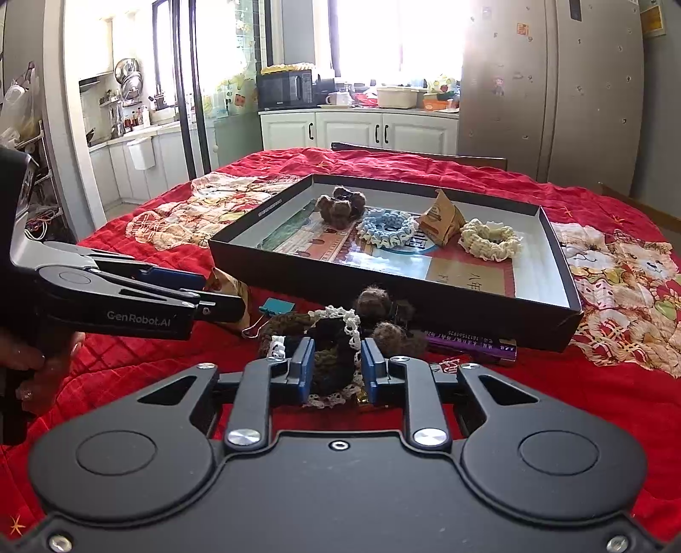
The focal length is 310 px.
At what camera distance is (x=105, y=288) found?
12.3cm

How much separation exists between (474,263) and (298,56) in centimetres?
241.3

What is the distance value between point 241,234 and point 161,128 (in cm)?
264.6

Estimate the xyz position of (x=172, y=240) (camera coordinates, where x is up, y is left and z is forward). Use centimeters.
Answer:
(3.5, 21.5, 37.2)

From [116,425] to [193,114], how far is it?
2095 millimetres

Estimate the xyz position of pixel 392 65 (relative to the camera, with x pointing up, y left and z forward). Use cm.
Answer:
(143.2, -38.5, 189.5)

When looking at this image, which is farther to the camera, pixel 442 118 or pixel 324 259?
pixel 442 118

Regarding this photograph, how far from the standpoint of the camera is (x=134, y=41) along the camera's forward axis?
8.201 feet

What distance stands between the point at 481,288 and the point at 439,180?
1.005ft

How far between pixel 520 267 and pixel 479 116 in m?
1.203

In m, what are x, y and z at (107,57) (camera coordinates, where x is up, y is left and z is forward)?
(2.495, 2.736, 2.364)

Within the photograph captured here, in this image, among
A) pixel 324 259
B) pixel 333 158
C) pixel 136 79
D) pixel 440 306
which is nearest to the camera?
pixel 440 306

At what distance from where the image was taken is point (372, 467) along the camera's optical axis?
0.048 metres

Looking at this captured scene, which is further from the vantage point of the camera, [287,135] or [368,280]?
[287,135]

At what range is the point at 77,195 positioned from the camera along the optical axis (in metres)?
1.040

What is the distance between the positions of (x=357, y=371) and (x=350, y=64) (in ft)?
7.947

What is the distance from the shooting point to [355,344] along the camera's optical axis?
0.178m

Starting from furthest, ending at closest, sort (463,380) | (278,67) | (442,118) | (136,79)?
(136,79), (278,67), (442,118), (463,380)

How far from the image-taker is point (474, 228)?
30.6cm

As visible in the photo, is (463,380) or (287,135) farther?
(287,135)

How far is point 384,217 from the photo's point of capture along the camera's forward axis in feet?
1.157

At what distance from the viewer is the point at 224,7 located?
159.0 centimetres

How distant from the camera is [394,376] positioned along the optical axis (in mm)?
93
